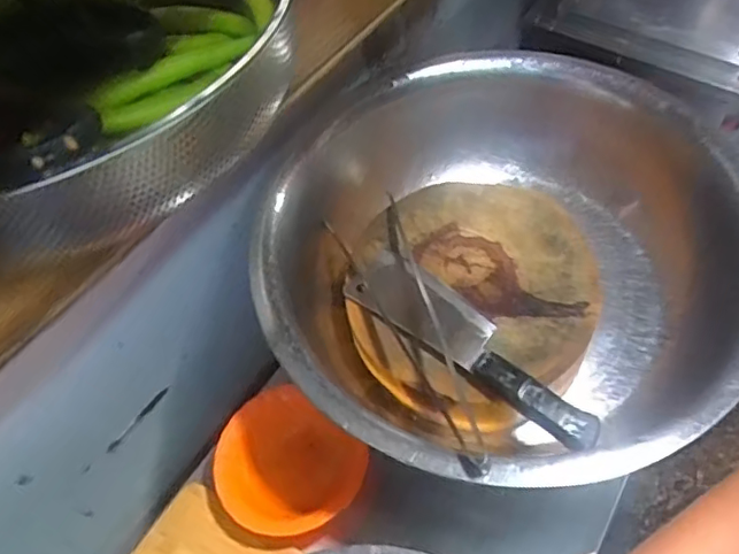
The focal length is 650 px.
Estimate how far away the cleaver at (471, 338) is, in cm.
68.8
